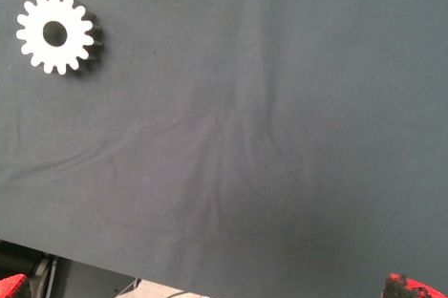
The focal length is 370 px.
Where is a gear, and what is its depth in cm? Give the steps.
Pixel: (54, 31)
Opposite edges: (16, 37), (90, 28)
Apparent span = √((90 − 16)² + (37 − 28)²) = 75 px
Actual span ≈ 5.2 cm
Distance = focal length × actual span ÷ apparent span = 370 × 5.2 ÷ 75 = 25.7 cm
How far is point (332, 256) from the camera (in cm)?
32.6
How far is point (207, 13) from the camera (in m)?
0.269
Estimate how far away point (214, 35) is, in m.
0.274
